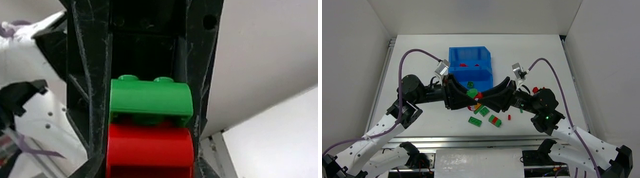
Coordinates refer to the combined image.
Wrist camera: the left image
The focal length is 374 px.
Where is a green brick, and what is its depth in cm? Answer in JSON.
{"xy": [151, 98], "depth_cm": 14.3}
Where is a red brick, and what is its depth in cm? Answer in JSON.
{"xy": [150, 163], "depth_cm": 13.4}
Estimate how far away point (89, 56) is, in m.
0.17
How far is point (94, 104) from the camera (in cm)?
16.5
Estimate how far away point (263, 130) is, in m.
0.72
